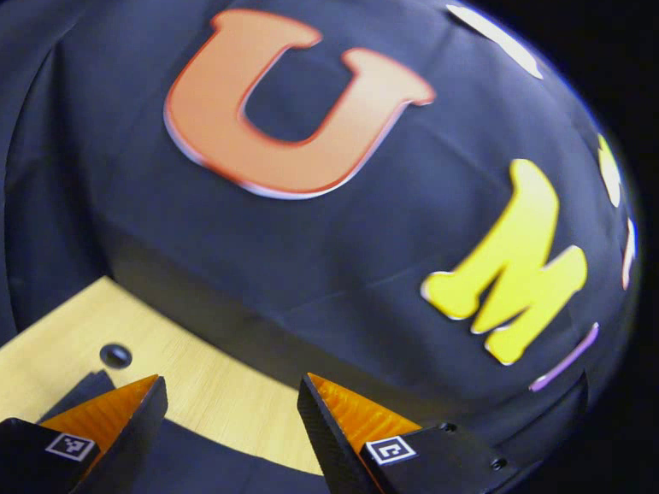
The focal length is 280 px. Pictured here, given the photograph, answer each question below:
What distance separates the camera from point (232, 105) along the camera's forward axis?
29.0cm

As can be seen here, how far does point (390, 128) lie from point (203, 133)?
0.771 ft

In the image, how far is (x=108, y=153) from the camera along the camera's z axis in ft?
0.904

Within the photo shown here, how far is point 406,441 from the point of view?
0.230ft

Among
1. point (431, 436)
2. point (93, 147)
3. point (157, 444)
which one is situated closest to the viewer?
point (431, 436)

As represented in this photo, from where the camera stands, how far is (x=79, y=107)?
228 mm

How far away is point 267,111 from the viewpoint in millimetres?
299

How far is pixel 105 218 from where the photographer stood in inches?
12.18

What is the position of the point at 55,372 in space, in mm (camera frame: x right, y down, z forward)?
(-362, 196, 191)

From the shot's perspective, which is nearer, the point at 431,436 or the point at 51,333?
the point at 431,436

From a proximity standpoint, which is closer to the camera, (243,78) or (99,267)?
(243,78)

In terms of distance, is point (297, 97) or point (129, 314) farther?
point (129, 314)

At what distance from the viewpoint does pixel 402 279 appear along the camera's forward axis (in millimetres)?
377

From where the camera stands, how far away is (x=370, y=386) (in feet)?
1.456

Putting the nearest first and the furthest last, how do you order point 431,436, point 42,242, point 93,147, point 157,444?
point 431,436 → point 157,444 → point 93,147 → point 42,242

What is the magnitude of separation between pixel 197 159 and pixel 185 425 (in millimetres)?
434

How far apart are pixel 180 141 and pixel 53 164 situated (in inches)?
10.45

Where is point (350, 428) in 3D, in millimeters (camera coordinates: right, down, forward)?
(15, 79, 86)

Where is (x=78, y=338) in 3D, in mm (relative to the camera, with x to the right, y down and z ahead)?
(-380, 160, 266)

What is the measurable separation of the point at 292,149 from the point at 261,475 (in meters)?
0.532

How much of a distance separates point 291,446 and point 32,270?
0.700 metres

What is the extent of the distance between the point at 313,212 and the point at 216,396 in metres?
0.370

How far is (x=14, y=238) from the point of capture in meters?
0.266
